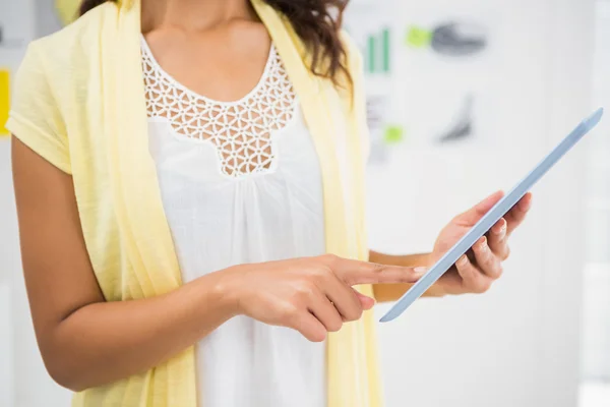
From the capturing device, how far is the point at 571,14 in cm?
153

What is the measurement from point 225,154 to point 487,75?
1.07 meters

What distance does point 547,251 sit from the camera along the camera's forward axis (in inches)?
64.1

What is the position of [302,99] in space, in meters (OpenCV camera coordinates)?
(0.00, -0.12, 0.75)

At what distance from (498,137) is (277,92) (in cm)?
99

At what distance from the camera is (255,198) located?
2.28 ft

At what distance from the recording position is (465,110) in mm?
1602

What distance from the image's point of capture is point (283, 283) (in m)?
0.57

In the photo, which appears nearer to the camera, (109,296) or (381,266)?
(381,266)

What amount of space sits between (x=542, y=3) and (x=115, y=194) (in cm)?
127

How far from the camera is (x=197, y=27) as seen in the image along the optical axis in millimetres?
772

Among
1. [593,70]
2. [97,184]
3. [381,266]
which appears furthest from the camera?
[593,70]

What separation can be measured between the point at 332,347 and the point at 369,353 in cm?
8

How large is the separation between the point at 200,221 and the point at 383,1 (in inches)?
42.6

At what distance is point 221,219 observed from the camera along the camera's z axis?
27.1 inches

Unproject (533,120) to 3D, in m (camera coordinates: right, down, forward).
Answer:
(0.55, -0.20, 1.60)

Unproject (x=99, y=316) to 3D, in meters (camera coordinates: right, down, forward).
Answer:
(-0.20, 0.11, 0.65)

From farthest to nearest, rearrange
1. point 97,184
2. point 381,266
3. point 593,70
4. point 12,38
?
point 593,70 > point 12,38 > point 97,184 > point 381,266

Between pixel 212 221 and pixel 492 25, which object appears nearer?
pixel 212 221

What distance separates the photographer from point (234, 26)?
0.79 meters

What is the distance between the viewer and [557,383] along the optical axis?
163 cm

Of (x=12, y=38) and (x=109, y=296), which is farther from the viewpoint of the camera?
(x=12, y=38)

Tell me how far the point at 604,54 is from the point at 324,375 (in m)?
1.17
